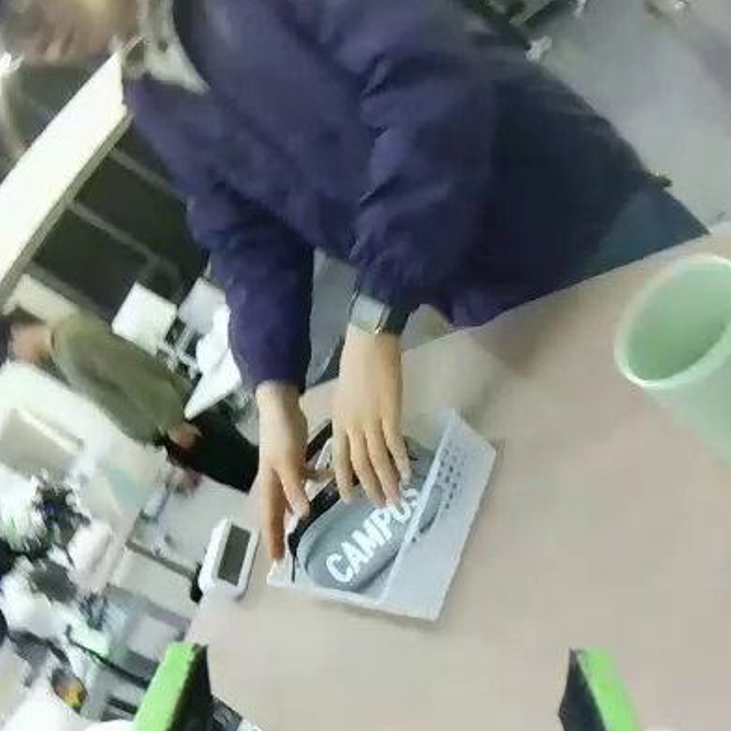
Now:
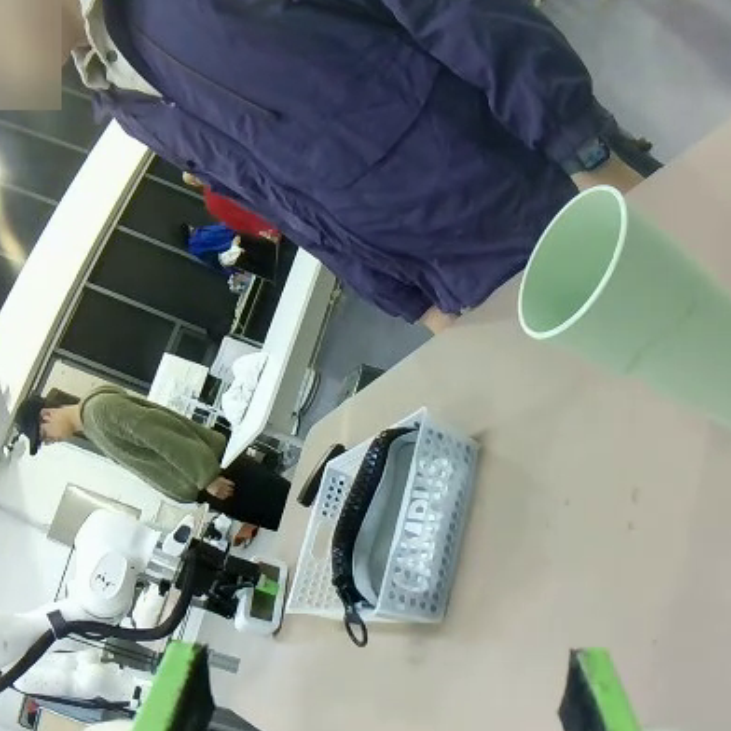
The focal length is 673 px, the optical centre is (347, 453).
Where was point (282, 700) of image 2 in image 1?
[241, 665]
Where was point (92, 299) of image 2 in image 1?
[71, 219]
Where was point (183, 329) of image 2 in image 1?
[157, 264]
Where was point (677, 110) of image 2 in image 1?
[699, 148]
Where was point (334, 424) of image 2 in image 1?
[325, 396]
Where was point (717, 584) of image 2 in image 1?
out of view
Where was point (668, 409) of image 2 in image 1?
[704, 460]
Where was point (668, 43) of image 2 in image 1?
[701, 81]
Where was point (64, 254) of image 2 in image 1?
[52, 172]
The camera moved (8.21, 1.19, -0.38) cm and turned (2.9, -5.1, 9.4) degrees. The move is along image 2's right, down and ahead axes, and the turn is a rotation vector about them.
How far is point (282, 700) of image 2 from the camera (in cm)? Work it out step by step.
Same point in image 1: (241, 665)
Lens distortion: too large to triangulate
Depth by eye ≈ 96.7 cm
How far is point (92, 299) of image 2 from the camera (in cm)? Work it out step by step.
Same point in image 1: (71, 219)
Lens distortion: too large to triangulate
Depth by eye ≈ 590.3 cm
